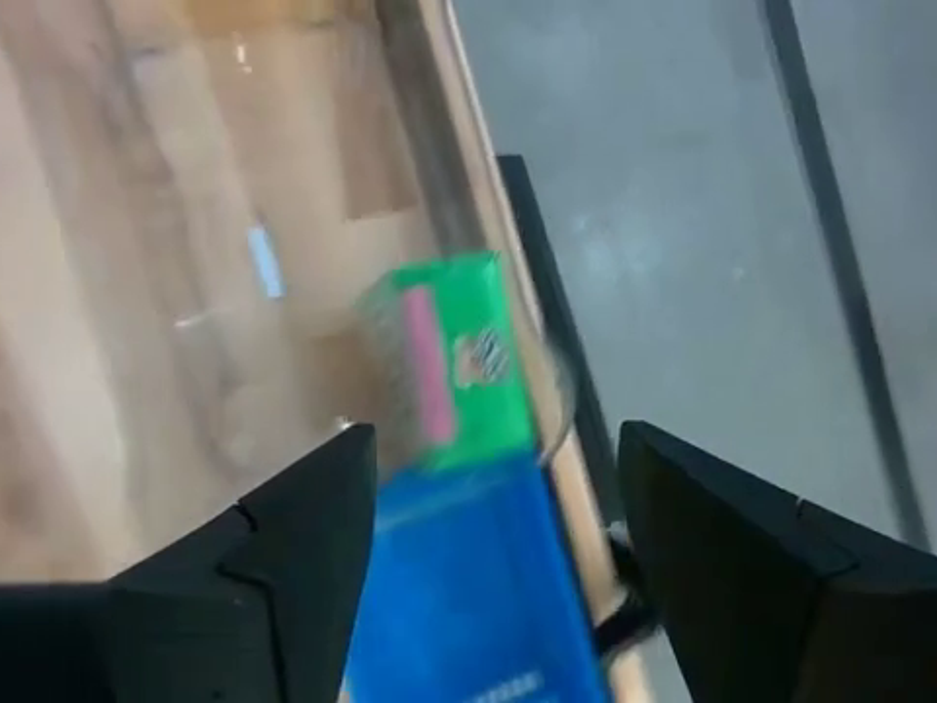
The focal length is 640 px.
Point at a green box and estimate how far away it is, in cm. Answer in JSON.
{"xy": [436, 309], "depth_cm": 22.2}
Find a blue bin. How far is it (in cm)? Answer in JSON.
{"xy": [475, 623], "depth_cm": 35.3}
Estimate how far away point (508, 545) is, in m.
0.35
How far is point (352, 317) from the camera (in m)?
0.34
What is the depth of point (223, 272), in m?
0.33
